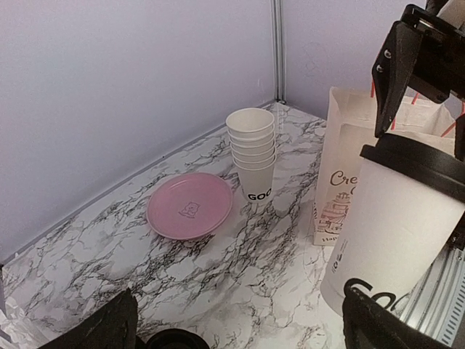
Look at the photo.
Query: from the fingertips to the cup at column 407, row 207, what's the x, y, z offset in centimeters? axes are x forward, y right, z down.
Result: (1.7, 9.1, -3.8)
